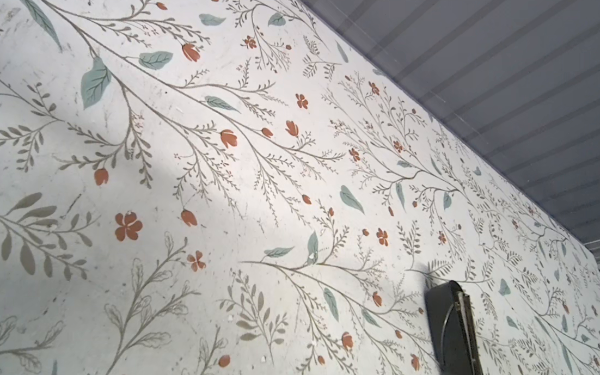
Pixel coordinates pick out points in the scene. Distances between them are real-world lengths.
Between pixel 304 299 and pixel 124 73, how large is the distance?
19.3 cm

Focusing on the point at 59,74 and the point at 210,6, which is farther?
the point at 210,6

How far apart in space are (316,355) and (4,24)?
0.27 meters

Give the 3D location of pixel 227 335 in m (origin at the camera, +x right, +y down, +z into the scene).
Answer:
(-0.044, 0.082, 0.214)

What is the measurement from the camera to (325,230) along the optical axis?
30.9cm

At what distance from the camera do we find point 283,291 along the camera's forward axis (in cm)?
25.5

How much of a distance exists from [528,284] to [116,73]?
55.1 cm

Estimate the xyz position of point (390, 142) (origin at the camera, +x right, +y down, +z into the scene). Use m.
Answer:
(0.100, -0.048, 0.441)

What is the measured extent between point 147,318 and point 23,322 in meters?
0.06

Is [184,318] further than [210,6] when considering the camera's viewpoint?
No

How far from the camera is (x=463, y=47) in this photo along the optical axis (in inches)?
20.72

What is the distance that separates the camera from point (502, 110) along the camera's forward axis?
0.60 meters

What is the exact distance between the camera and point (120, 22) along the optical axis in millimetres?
250

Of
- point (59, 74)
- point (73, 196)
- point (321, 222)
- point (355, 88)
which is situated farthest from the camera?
point (355, 88)

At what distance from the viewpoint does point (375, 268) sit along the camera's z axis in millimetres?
333

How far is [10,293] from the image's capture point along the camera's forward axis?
150 mm

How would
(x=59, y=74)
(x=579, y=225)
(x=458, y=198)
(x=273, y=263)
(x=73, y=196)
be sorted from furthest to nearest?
(x=579, y=225), (x=458, y=198), (x=273, y=263), (x=59, y=74), (x=73, y=196)

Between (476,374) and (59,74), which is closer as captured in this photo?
(59,74)

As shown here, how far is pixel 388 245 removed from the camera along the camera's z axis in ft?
1.18

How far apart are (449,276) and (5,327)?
0.39 m

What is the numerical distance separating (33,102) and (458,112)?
1.897 ft

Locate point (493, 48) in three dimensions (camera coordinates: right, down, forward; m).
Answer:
(0.250, -0.171, 0.525)

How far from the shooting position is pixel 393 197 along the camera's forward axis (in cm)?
39.8
